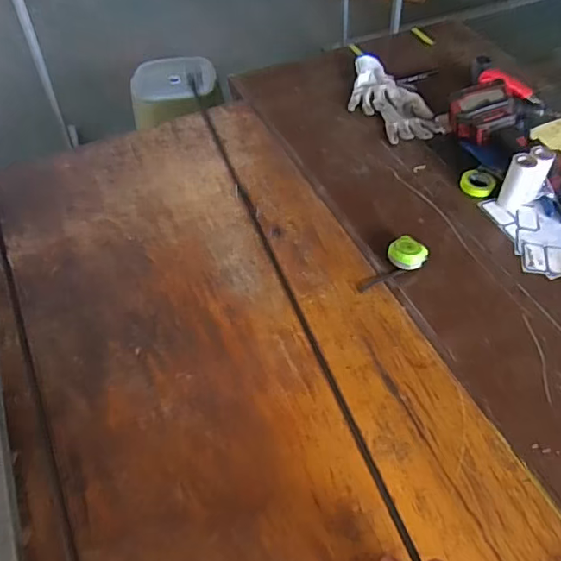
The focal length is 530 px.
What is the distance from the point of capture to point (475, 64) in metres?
1.35

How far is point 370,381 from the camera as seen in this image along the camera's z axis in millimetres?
793

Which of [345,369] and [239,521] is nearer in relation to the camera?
[239,521]

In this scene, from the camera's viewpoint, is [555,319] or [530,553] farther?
[555,319]

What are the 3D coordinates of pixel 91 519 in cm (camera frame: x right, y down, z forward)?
(-24.1, 30.3, 67.6)

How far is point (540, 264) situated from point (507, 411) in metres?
0.32

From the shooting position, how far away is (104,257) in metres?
0.97

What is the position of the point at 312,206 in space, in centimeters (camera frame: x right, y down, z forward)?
(6.2, -14.4, 104.3)

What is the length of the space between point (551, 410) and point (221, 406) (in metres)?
0.47

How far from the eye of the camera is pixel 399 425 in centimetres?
74.6

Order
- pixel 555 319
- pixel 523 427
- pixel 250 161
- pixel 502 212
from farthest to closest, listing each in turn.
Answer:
pixel 250 161 > pixel 502 212 > pixel 555 319 > pixel 523 427

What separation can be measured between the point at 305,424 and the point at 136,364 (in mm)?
276

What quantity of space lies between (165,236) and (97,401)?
0.34 metres

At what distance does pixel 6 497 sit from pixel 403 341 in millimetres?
591

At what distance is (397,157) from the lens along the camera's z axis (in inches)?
45.07

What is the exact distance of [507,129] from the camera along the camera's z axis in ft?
3.71

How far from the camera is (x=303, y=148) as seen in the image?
117.0 cm

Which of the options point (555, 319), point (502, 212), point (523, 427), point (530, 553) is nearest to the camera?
point (530, 553)

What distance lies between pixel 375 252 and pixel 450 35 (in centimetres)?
93.2

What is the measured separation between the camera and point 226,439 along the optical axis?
74.1 cm

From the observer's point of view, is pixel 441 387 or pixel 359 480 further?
pixel 441 387

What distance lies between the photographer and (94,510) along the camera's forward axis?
0.68 metres

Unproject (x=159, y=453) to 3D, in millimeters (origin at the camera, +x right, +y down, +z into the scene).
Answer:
(-165, 236, 726)
